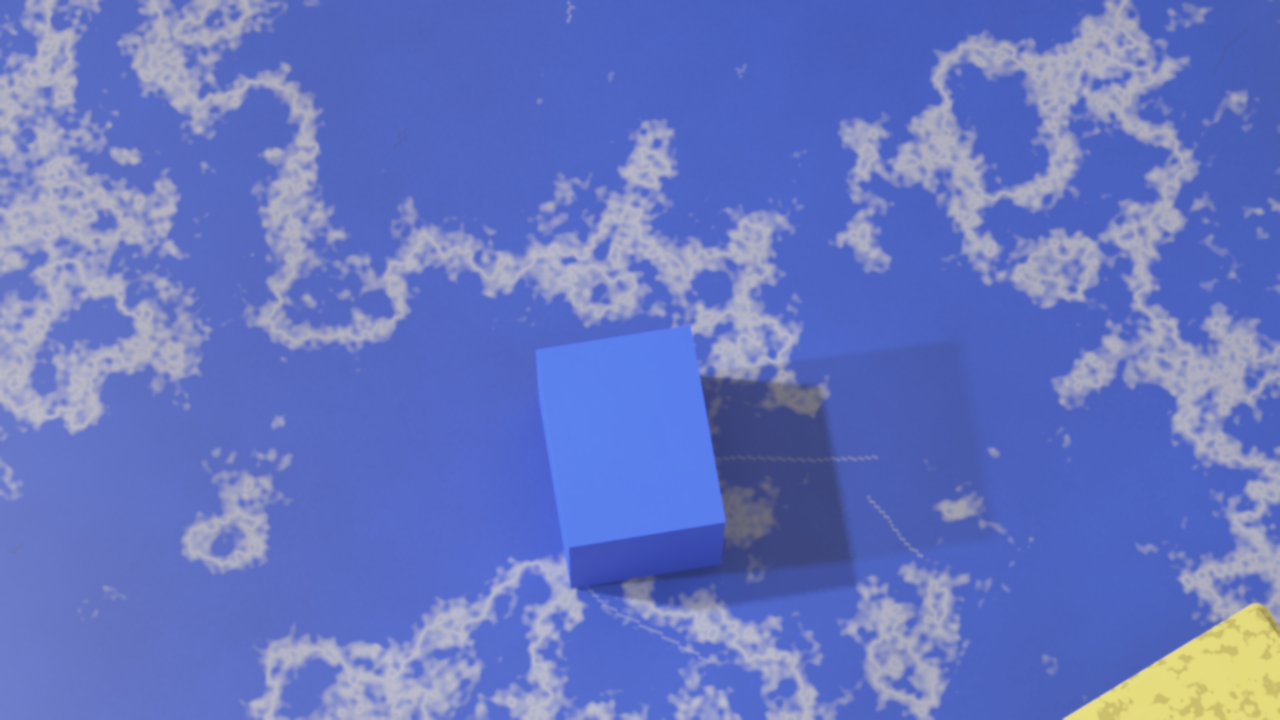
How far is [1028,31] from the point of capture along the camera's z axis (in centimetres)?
105.2

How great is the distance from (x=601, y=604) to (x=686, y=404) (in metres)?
0.060

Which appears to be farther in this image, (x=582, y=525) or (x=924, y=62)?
(x=924, y=62)

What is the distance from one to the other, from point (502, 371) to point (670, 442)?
0.065 m

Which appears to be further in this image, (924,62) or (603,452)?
(924,62)

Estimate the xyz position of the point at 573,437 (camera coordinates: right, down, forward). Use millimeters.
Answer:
(-15, 17, 980)

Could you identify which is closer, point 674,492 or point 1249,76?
point 674,492

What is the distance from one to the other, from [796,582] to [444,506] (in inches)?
3.28

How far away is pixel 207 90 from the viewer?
1047 millimetres

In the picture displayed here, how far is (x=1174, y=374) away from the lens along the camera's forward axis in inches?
40.55

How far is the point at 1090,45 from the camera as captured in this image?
1051mm

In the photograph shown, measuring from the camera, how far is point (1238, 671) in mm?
978

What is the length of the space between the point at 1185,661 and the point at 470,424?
0.575 ft

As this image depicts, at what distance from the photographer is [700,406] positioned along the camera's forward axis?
0.982 meters

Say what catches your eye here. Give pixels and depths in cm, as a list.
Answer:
- block [630, 456]: 97.9 cm

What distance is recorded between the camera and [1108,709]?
97.5 centimetres

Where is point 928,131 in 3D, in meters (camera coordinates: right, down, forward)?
(0.068, -0.054, 1.045)

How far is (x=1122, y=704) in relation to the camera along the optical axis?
0.976 metres
